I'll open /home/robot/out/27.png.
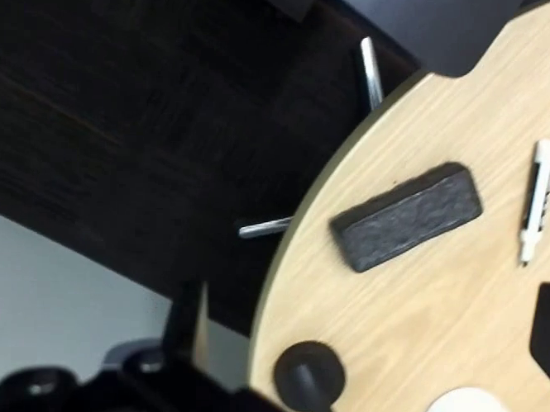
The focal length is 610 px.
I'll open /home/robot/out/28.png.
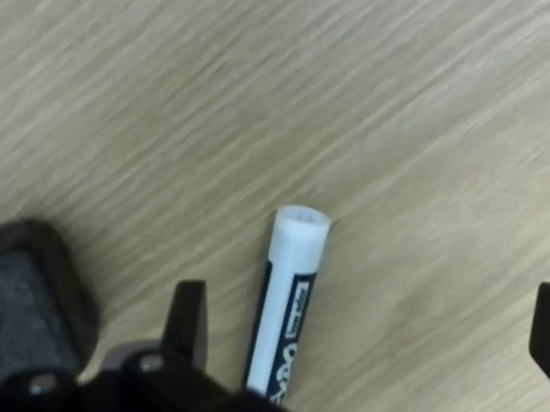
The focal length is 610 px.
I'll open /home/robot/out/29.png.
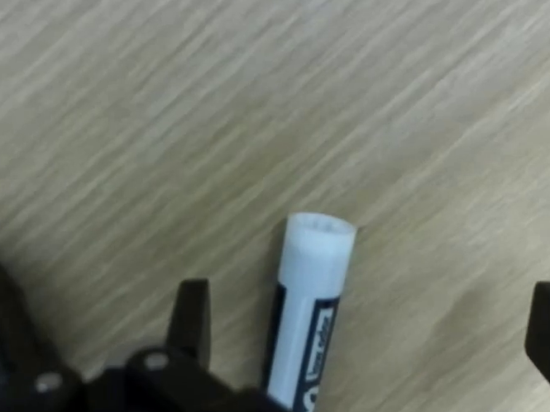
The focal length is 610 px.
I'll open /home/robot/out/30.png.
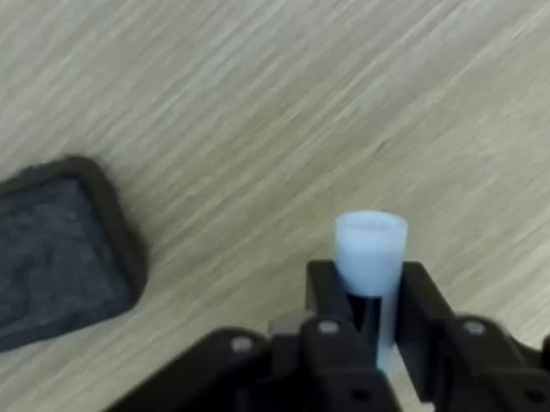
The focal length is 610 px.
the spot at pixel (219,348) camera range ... 12 cm
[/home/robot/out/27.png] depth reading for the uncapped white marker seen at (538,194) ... 55 cm
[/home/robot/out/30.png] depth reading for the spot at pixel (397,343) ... 17 cm
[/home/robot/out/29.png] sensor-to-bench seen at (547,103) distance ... 17 cm
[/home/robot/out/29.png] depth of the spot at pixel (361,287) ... 18 cm
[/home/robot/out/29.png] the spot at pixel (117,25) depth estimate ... 15 cm
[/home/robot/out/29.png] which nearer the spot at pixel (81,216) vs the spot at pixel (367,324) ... the spot at pixel (81,216)
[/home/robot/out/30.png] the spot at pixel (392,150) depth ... 21 cm
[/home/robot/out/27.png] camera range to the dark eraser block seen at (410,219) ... 52 cm
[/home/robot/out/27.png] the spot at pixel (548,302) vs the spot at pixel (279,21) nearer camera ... the spot at pixel (548,302)
